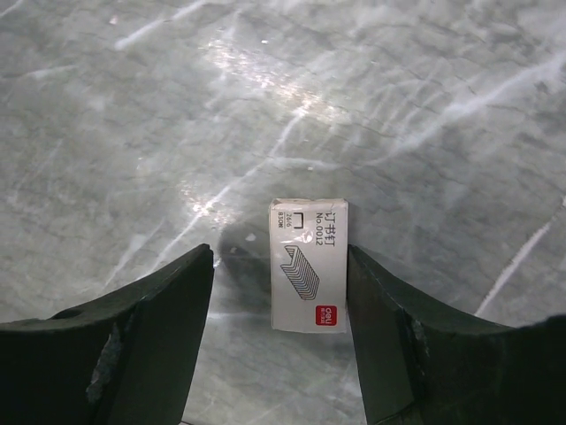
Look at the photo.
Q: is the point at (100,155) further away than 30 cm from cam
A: no
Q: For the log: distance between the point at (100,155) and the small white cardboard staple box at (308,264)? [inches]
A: 4.3 in
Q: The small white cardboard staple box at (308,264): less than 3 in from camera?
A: no
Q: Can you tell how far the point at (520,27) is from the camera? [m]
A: Close to 0.127 m.
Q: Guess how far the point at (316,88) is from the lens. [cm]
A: Looks like 14.2 cm.
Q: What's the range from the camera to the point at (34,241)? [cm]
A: About 17.4 cm.
